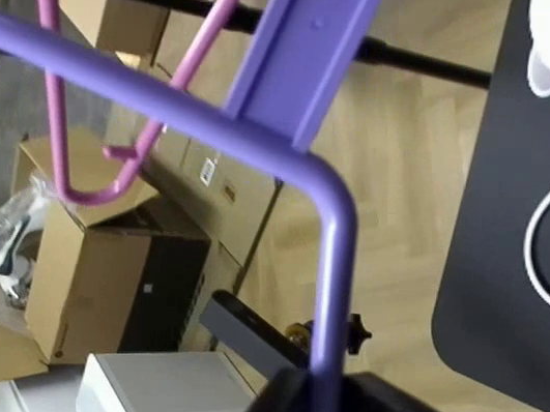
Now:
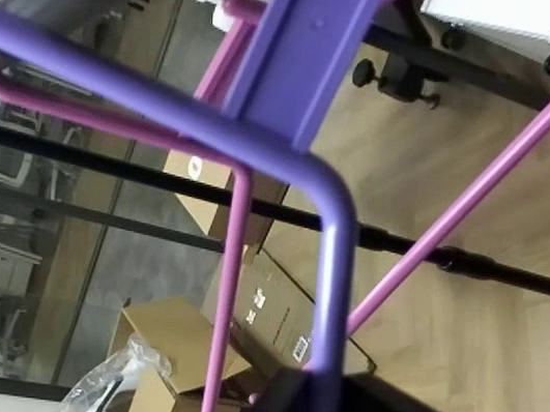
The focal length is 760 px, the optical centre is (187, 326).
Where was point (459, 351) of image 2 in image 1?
[362, 159]
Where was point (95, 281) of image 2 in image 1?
out of view
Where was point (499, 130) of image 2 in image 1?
out of view
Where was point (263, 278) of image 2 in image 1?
hidden
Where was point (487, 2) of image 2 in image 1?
out of view
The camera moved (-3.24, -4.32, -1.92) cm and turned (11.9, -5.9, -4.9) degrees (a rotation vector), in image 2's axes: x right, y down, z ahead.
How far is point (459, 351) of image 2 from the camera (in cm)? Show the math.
Match in image 1: (362, 159)
Lens distortion: small
Without the rotation = (362, 159) rotated by (-11.9, 5.9, 4.9) degrees = (449, 336)
Disparity in y = 336 - 351 = -15 px
Pixels from centre = 336 - 326 = 10 px
Depth = (focal length * move down - pixels from centre * move ahead) / disparity = (760 * (-4.32) - 10 * (-1.92)) / (-15) = (-3283.2 - (-19.2)) / (-15) = -3264 / (-15) = 217.6 cm
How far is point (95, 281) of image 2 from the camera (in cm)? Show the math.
Match in image 1: out of view, so can't triangulate
Depth: about 455.6 cm
